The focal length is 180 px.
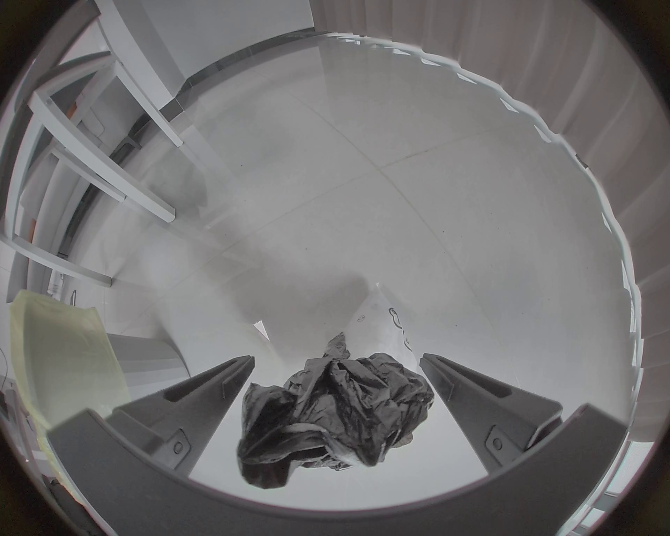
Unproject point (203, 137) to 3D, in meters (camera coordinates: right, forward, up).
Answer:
(-0.396, 0.399, 0.400)

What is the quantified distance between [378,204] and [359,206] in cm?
2.9

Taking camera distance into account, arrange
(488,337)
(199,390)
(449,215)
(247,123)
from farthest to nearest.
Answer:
(247,123) → (449,215) → (488,337) → (199,390)

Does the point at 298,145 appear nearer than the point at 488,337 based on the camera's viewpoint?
No

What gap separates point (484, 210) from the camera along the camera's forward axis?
229 millimetres

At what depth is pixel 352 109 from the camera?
33.6 cm

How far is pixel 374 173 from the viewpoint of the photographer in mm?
271

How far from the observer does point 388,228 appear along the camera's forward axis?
9.48 inches

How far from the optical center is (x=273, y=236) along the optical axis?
10.27 inches

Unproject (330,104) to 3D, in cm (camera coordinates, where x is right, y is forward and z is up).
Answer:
(-0.7, 35.3, 40.5)

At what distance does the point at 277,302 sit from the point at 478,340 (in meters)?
0.268

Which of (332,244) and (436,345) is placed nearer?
(436,345)

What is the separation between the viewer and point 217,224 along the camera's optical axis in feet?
0.930

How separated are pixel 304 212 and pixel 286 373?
229mm

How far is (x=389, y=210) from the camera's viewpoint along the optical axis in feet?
0.815

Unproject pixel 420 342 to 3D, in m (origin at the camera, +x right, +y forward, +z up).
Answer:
(0.104, 0.195, -0.088)

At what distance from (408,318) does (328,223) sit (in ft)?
0.548

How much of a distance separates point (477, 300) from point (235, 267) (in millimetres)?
346

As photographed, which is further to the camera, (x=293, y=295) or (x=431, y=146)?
(x=431, y=146)

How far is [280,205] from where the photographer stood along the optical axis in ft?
0.903

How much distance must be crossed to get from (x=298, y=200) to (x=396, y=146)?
0.683 ft

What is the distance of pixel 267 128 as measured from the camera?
0.353 meters

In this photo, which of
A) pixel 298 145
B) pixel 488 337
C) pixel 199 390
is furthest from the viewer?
pixel 298 145
